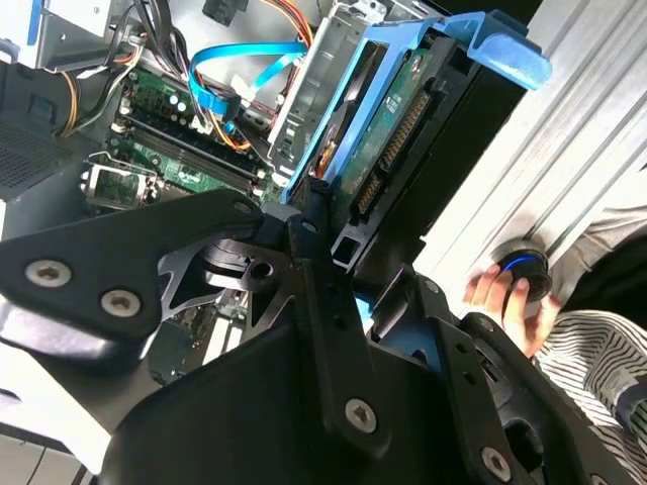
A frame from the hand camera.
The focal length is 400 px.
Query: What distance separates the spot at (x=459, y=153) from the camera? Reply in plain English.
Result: The spot at (x=459, y=153) is at a depth of 11.4 cm.
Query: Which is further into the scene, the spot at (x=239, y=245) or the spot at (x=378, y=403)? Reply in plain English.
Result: Comparing the spot at (x=239, y=245) with the spot at (x=378, y=403), the object at greater depth is the spot at (x=239, y=245).
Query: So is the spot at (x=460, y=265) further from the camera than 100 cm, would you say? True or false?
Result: false
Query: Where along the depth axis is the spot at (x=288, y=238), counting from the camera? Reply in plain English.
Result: From the viewpoint of this photo, the spot at (x=288, y=238) is 11.1 cm away.
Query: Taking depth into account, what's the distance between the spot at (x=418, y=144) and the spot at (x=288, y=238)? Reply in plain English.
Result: A string stretched from the spot at (x=418, y=144) to the spot at (x=288, y=238) would measure 4.5 cm.
